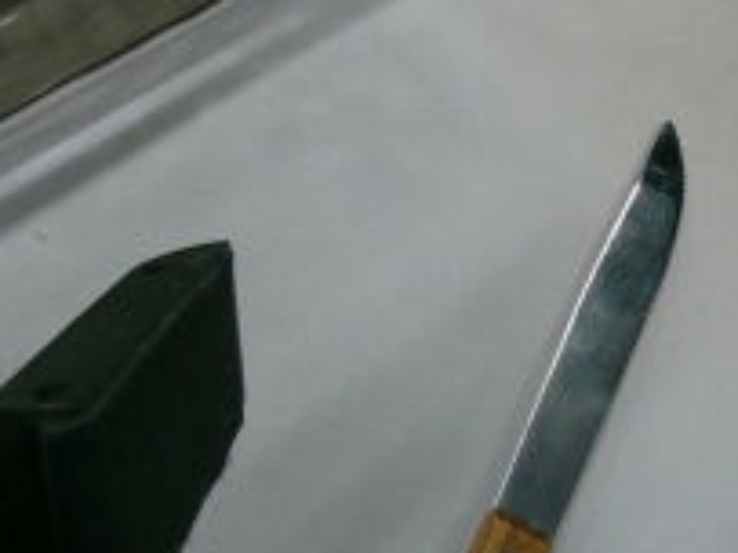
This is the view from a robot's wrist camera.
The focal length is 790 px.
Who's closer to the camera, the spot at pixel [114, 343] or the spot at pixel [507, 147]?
spot at pixel [114, 343]
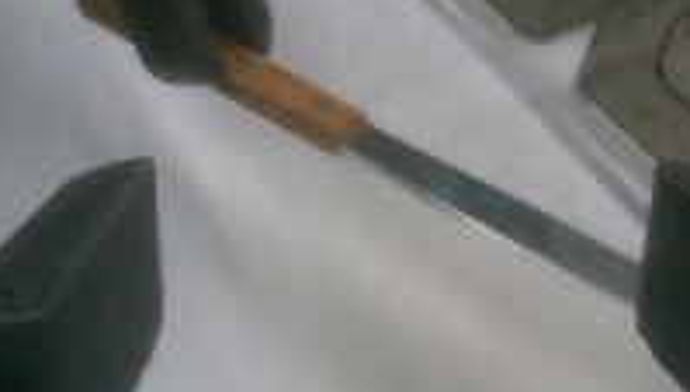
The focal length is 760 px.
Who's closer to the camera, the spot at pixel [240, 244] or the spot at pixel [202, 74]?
spot at pixel [202, 74]
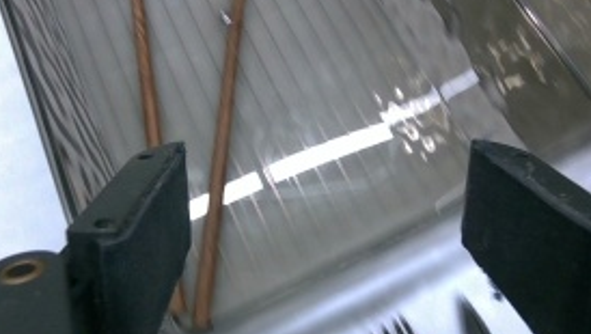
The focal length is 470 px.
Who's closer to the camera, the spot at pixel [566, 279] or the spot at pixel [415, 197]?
spot at pixel [566, 279]
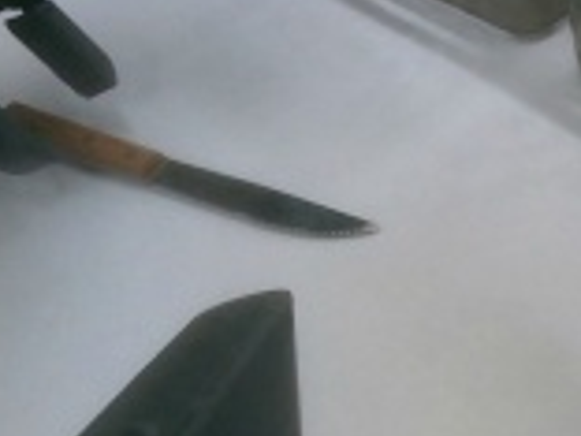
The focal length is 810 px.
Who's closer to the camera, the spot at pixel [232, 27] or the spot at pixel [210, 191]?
spot at pixel [210, 191]
